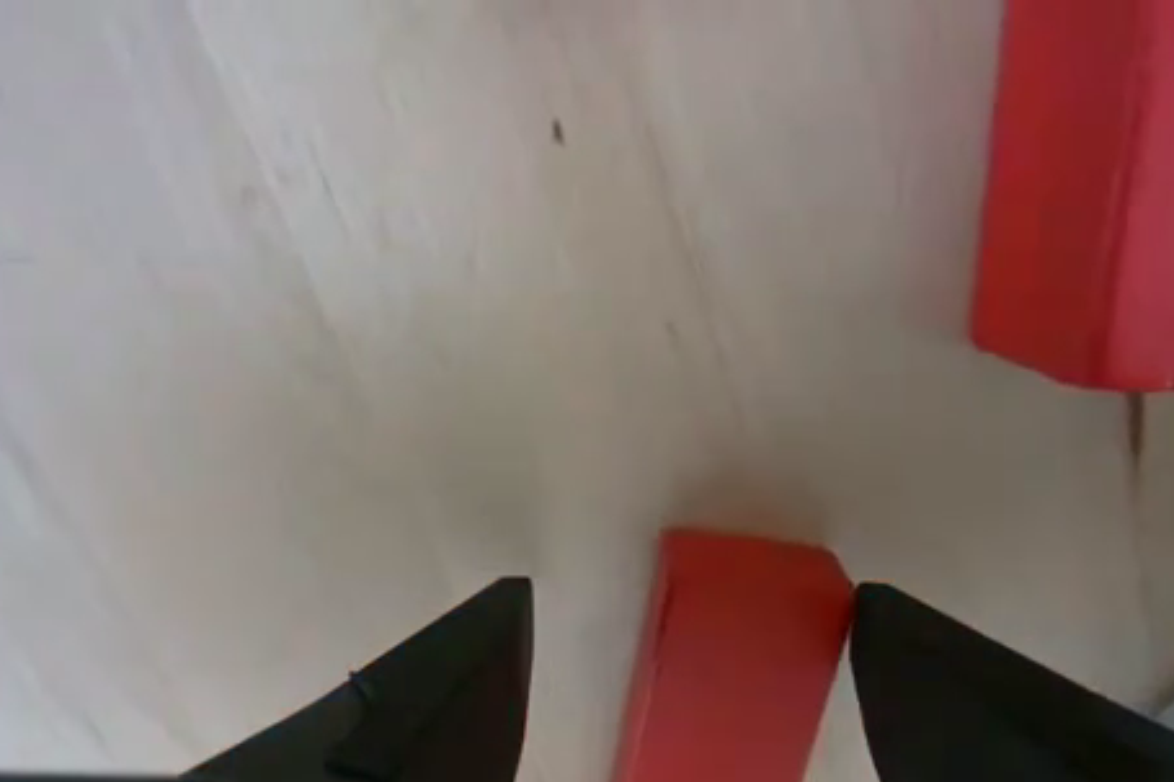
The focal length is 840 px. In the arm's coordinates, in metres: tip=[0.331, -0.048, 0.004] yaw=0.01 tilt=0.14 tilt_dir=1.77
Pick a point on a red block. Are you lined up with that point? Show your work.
Red block: at (721, 723)
Spot straight below the gripper: (696, 618)
Gap right in the image ≈ 0.004 m
Gap up in the image ≈ -0.015 m
Image right, in the arm's axes = (cos(yaw), sin(yaw)) = (cos(0.01), sin(0.01)) = (1.000, 0.010)
Image up, in the arm's axes = (-sin(yaw), cos(yaw)) = (-0.010, 1.000)
Move = gap right * image right + gap up * image up = 0.004 * (1.000, 0.010) + (-0.015) * (-0.010, 1.000) = (0.004, -0.015) m
New position = tip + move = (0.331, -0.048) + (0.004, -0.015) = (0.335, -0.063) m
Length of the move = sqrt(0.004^2 + (-0.015)^2) = 0.016 m
Lined up (within 0.02 m)? 0.016 < 0.02, so yes
